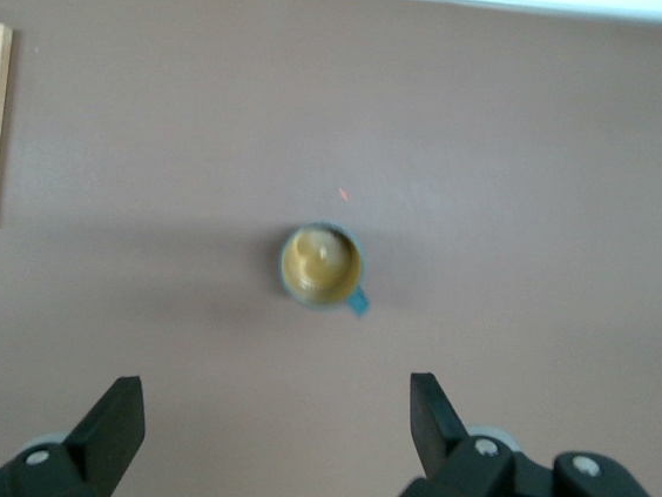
(1) From the handle at (359, 303), how far is the cup at (321, 267), in millimeters? Digits only.
Solution: 61
(2) need width of the cup
Measure in millimeters. Digits only.
Solution: 93
(3) Range to the cup, in millimeters? Digits only.
Solution: 519
